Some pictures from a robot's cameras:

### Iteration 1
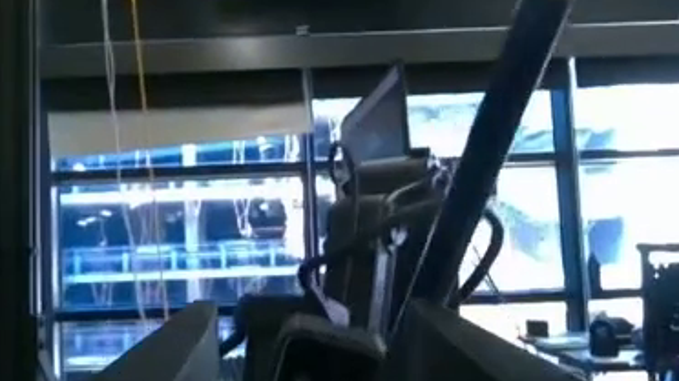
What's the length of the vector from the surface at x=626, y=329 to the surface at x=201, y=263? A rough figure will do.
They're about 2.3 meters apart.
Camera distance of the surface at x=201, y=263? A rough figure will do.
3.5 meters or so.
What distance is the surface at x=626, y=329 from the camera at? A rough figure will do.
Somewhere near 2.4 meters.

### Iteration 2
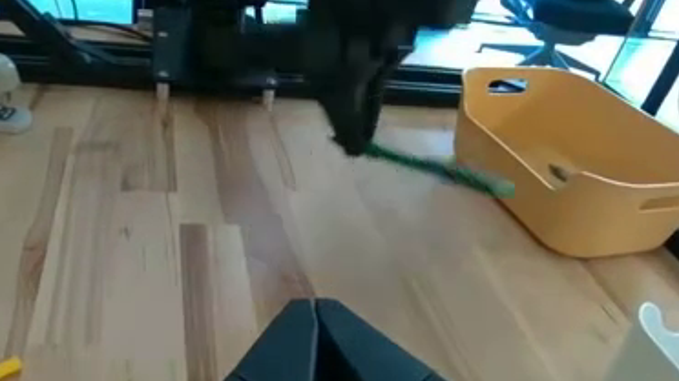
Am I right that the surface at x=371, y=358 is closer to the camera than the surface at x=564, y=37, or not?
yes
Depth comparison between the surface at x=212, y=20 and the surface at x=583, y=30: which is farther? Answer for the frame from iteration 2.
The surface at x=583, y=30 is further away.

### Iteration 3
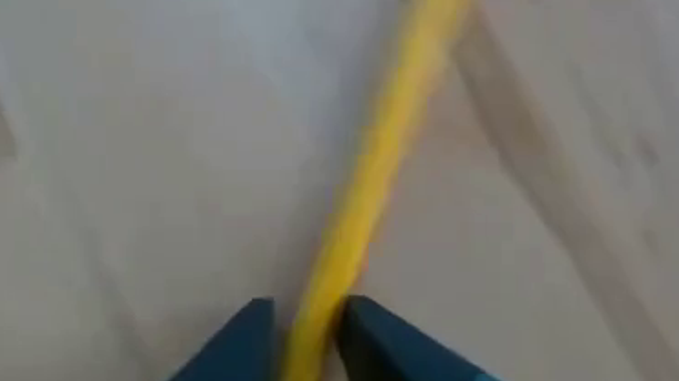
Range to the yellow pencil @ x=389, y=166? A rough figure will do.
The yellow pencil @ x=389, y=166 sits about 0.1 meters away.
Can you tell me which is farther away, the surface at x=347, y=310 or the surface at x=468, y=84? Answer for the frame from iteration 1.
Looks like the surface at x=468, y=84.
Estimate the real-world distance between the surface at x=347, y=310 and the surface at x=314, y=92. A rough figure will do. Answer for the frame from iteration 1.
Straight line: 3.5 meters.
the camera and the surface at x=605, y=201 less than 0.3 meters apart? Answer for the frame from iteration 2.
no
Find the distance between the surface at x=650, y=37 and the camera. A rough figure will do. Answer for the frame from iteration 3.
Roughly 0.1 meters from the viewpoint.
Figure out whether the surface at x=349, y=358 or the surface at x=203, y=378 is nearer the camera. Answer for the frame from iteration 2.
The nearer one is the surface at x=349, y=358.
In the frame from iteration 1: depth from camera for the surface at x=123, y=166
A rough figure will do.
Around 3.5 meters.
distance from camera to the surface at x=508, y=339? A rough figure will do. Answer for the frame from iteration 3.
That's 0.1 meters.
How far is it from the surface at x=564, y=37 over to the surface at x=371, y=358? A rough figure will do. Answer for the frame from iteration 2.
Looks like 3.3 meters.
